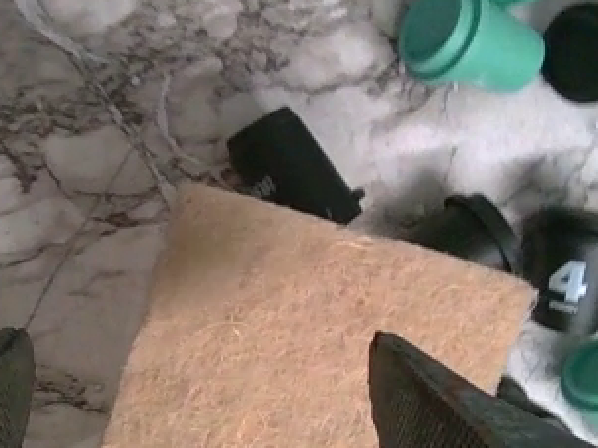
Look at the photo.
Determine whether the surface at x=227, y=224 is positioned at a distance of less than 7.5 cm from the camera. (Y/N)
N
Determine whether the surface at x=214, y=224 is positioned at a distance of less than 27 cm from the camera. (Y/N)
Y
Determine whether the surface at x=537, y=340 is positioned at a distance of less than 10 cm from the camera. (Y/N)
N
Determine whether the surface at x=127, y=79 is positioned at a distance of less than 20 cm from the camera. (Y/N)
N
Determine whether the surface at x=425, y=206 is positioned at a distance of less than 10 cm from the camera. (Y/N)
N
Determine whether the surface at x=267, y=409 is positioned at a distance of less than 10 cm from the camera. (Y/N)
N
